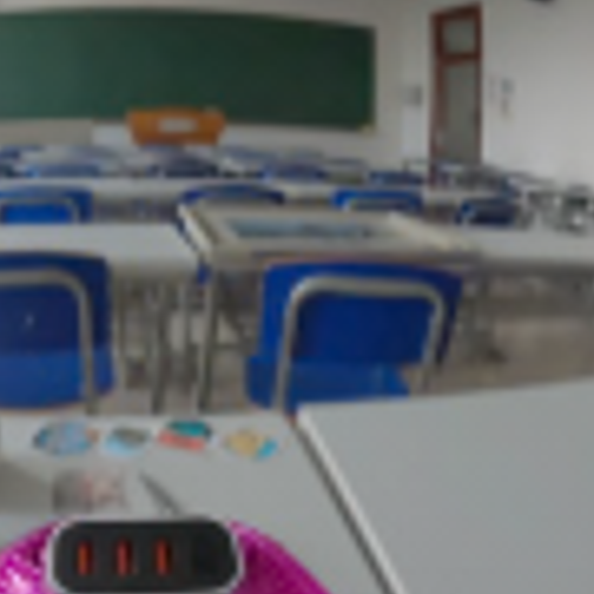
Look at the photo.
Input: Which one is less deep in the scene, the spot at pixel [531, 544] or the spot at pixel [438, 465]?
Output: the spot at pixel [531, 544]
Input: What depth would a depth sensor at the camera report for the spot at pixel [326, 280]?
Output: approximately 100.8 cm
Input: Tell which is farther away: the spot at pixel [452, 23] or the spot at pixel [16, 181].
Output: the spot at pixel [452, 23]
Input: For this image, determine the depth of the spot at pixel [3, 452].
Output: approximately 42.0 cm
Input: How much is the distance from the spot at pixel [405, 89] to the spot at pixel [452, 23]?
Output: approximately 142.5 cm
